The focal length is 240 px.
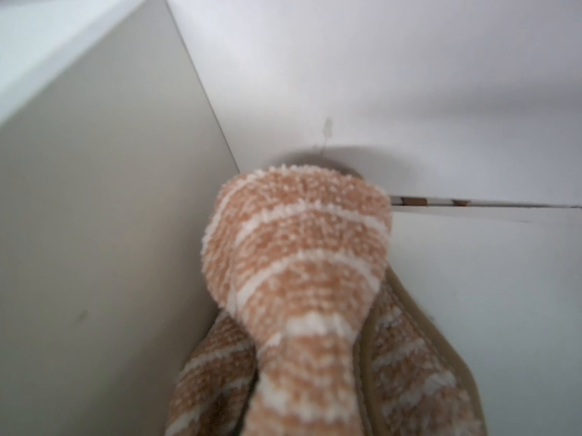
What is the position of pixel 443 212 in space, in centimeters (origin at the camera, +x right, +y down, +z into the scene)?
(5.7, -0.2, 9.5)

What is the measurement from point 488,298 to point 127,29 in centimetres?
14.1

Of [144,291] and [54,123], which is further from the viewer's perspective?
[144,291]

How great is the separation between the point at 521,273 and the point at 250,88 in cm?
11.4

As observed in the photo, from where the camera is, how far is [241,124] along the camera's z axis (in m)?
0.092

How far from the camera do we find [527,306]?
94 mm

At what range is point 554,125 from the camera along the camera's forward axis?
7.2 centimetres

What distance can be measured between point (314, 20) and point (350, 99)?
0.075 ft

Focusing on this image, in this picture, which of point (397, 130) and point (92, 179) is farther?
point (397, 130)

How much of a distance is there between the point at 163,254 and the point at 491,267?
0.116 metres

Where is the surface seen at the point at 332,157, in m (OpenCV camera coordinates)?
(0.015, -0.021, 0.093)

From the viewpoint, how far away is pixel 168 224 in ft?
0.241

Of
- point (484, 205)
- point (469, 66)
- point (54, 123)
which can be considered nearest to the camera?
point (54, 123)

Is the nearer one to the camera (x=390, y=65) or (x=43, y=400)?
(x=43, y=400)

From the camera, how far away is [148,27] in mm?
63

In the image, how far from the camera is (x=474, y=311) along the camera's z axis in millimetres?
98

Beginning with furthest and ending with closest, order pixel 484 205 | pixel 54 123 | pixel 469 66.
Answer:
pixel 484 205 → pixel 469 66 → pixel 54 123

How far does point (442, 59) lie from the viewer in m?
0.066

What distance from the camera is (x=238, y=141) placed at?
0.098m

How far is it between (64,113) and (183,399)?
0.245 feet

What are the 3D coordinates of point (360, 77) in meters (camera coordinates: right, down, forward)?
(0.020, -0.039, 0.073)

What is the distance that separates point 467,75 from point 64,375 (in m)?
0.119

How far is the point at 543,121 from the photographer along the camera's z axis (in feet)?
0.235
